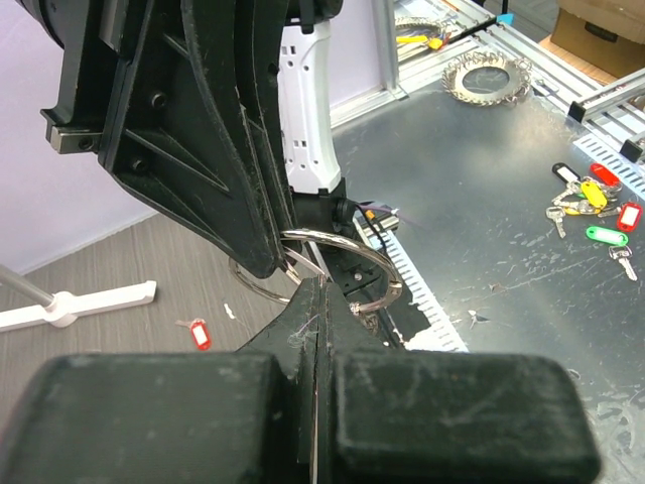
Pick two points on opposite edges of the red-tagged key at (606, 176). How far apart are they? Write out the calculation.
True size ≈ 4.6 cm
Opposite edges: (593, 163), (614, 184)
Size in pixels = √((614 − 593)² + (184 − 163)²) = 30 px
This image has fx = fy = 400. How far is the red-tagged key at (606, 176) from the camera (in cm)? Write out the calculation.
Depth = focal length × true size ÷ size in pixels = 400 × 4.6 ÷ 30 = 61.3 cm
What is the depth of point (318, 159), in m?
0.482
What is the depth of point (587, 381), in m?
0.459
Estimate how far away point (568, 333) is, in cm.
49.2
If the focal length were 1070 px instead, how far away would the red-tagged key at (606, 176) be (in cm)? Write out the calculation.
Depth = focal length × true size ÷ size in pixels = 1070 × 4.6 ÷ 30 = 164.1 cm
